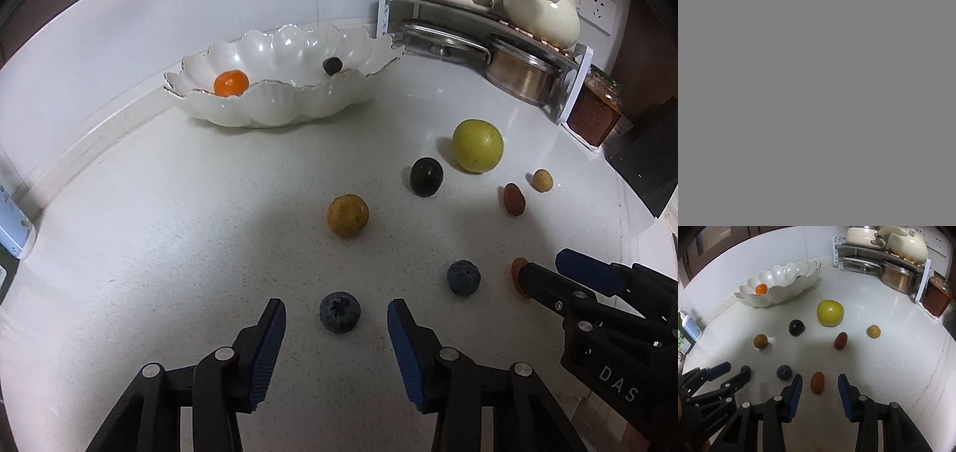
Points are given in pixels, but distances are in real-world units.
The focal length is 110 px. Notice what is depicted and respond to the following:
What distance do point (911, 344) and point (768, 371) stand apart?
10.52 inches

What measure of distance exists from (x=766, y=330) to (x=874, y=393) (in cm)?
23.3

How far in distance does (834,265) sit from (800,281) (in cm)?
33.8

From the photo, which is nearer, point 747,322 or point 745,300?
point 745,300

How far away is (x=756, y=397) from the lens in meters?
0.136

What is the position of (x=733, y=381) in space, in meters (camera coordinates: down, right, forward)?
(0.050, -0.106, 0.102)

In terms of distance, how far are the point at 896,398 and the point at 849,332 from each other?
0.138 metres

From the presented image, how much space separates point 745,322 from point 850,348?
0.276 metres

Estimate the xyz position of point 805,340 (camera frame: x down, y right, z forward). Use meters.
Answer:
(0.003, -0.020, 0.193)

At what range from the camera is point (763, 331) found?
22.6cm

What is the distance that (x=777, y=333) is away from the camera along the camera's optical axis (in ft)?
0.700

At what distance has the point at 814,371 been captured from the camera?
15.6cm

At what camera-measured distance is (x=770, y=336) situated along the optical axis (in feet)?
0.698

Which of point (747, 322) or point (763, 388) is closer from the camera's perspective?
point (763, 388)

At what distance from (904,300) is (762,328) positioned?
1.355ft

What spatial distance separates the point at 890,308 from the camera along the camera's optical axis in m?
0.233

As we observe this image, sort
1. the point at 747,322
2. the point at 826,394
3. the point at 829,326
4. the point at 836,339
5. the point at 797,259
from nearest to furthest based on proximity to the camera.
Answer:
the point at 826,394 < the point at 836,339 < the point at 829,326 < the point at 747,322 < the point at 797,259

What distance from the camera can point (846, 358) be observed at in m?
0.162

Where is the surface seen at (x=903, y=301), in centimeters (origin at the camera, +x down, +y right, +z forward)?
(-12.6, 27.0, 25.6)

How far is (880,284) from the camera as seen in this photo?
1.076ft

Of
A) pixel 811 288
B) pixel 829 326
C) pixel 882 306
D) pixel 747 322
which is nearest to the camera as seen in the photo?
pixel 829 326

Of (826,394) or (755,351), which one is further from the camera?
(755,351)

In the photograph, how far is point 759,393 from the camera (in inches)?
5.49
